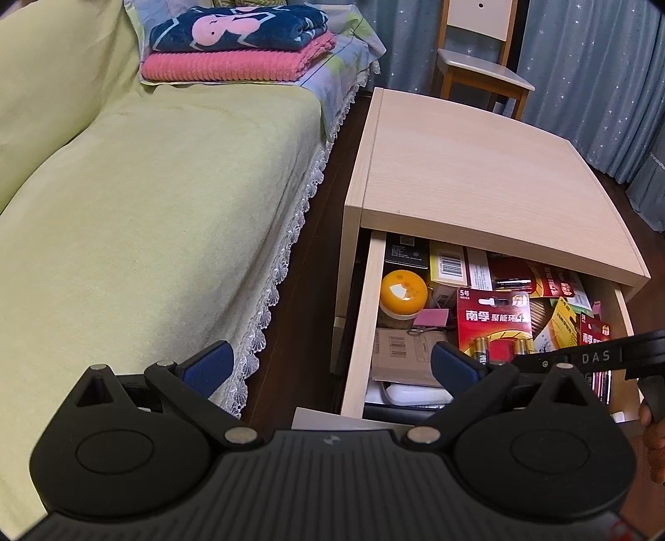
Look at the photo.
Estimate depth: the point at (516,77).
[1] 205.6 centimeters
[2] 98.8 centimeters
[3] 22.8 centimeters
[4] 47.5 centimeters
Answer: [2]
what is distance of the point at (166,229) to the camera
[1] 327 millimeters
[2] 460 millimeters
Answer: [1]
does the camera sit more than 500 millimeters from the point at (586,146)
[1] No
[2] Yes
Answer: [2]
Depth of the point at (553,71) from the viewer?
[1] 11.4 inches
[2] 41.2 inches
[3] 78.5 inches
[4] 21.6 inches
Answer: [2]
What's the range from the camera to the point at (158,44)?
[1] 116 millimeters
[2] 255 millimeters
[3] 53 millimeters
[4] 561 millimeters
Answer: [4]
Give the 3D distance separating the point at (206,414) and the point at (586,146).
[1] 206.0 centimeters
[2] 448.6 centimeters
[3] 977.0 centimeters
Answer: [1]
